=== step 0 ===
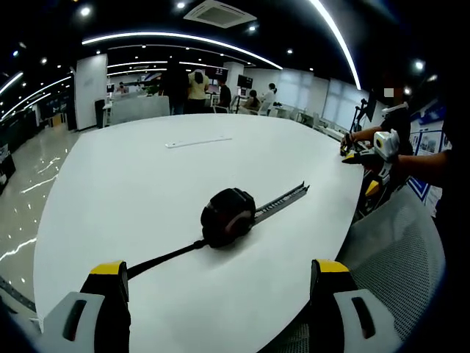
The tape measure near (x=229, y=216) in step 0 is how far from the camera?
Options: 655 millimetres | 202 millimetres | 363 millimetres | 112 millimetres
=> 202 millimetres
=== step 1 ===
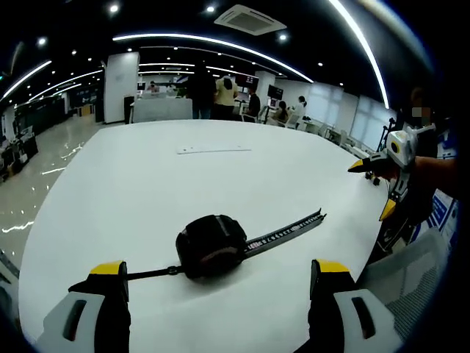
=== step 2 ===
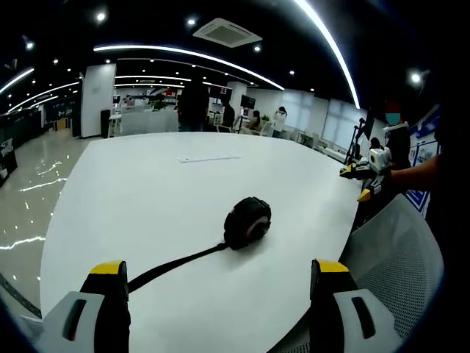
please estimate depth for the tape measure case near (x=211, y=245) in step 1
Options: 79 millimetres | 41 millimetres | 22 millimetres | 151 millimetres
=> 151 millimetres
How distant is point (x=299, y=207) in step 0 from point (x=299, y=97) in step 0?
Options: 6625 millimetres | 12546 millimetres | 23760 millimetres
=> 6625 millimetres
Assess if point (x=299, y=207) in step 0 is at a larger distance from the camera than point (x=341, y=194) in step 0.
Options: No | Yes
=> No
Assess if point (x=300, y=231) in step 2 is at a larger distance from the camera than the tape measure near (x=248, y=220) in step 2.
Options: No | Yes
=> Yes
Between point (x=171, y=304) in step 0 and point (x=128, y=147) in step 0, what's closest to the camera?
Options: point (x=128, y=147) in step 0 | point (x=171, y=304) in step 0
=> point (x=171, y=304) in step 0
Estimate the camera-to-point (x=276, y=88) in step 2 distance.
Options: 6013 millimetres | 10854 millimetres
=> 6013 millimetres
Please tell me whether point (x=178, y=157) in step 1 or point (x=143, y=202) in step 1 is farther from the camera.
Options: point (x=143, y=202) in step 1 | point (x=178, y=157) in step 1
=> point (x=178, y=157) in step 1
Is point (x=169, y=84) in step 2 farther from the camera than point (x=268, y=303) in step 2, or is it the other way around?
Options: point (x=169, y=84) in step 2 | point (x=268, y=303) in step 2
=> point (x=169, y=84) in step 2
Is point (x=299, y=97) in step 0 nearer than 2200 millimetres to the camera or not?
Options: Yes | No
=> No
